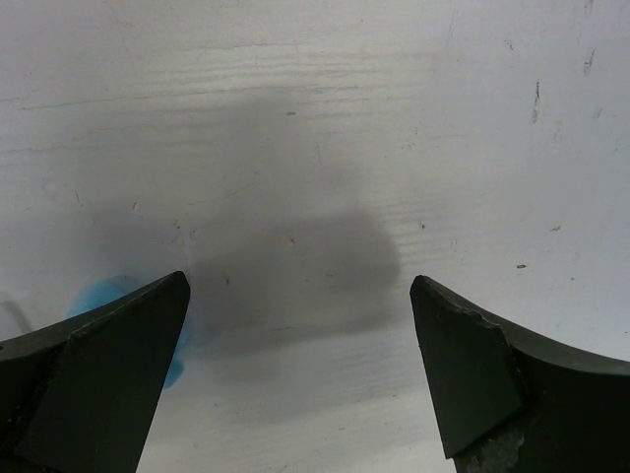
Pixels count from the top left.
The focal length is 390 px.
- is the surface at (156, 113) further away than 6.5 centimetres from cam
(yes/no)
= yes
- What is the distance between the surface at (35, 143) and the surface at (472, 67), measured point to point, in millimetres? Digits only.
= 158
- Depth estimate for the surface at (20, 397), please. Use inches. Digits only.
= 2.6
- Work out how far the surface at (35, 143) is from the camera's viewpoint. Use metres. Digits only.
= 0.129
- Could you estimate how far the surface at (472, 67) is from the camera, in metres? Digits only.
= 0.144
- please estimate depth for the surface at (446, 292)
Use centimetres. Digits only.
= 12.6
